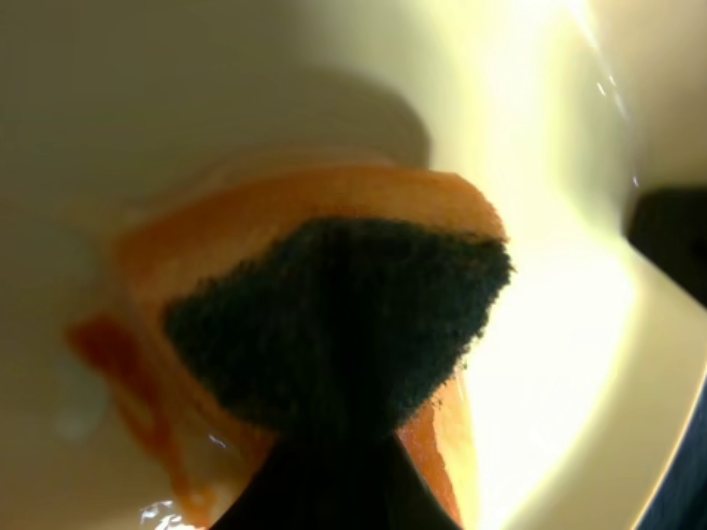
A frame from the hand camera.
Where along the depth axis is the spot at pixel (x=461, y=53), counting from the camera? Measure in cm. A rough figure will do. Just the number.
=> 10
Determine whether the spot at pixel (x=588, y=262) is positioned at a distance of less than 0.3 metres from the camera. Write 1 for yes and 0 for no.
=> 1
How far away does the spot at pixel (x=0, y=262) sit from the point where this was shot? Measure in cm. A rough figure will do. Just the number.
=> 7
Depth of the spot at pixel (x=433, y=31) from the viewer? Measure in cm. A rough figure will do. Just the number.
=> 9
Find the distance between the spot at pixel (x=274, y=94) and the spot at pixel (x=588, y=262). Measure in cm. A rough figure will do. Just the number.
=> 9
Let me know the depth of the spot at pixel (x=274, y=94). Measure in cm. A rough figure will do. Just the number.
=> 8
